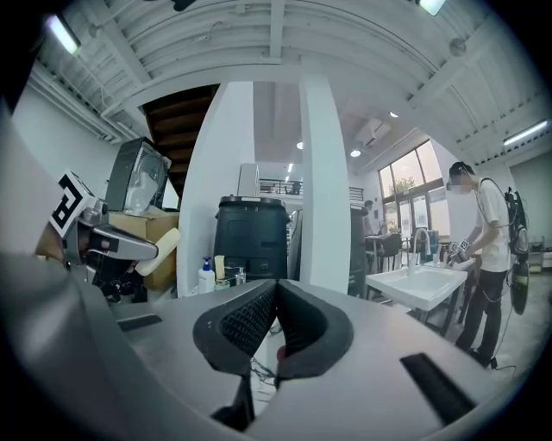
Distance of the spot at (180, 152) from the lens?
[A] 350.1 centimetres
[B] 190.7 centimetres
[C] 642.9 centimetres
B

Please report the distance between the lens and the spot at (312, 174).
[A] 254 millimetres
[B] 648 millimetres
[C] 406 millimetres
B

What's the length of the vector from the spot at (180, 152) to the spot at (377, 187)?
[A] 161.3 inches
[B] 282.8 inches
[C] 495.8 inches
B

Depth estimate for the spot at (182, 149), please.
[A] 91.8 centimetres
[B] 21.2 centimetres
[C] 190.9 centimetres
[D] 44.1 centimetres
C

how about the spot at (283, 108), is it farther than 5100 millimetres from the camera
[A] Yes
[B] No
B

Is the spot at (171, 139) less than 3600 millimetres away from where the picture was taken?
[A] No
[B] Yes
B

